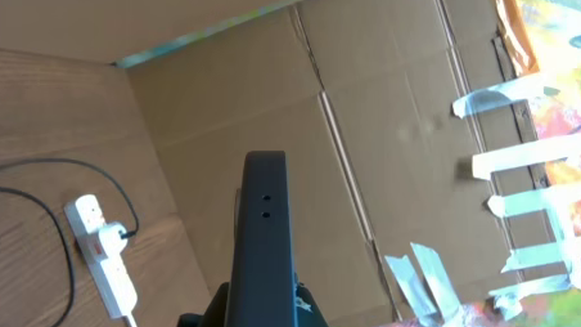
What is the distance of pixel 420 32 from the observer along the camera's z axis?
37.27 inches

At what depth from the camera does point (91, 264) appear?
657 mm

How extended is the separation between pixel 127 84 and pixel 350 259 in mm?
693

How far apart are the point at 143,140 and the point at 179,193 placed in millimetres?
162

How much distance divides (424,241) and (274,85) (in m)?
0.514

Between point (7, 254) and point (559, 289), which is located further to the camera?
point (559, 289)

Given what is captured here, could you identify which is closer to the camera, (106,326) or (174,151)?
(106,326)

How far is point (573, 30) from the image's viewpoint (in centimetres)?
92.1

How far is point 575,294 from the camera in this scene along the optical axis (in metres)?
1.004

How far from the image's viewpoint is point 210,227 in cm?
105.9

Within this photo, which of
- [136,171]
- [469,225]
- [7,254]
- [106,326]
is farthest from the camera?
[469,225]

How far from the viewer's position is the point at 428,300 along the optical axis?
103.3cm

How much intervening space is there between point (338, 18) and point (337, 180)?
376 mm

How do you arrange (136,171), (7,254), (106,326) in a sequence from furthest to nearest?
(136,171), (106,326), (7,254)

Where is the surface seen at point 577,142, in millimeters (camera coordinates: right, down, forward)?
(639, -48, 956)

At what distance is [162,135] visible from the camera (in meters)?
1.034

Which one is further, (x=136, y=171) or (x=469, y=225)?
(x=469, y=225)

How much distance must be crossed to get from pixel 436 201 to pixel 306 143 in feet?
1.092

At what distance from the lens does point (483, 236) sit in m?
1.000

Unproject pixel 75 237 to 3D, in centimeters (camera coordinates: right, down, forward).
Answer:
(-34.4, 11.8, 64.9)

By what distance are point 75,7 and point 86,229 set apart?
13.27 inches

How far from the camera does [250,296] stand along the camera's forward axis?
0.246 feet

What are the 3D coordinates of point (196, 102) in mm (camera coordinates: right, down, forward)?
(-233, -150, 1012)
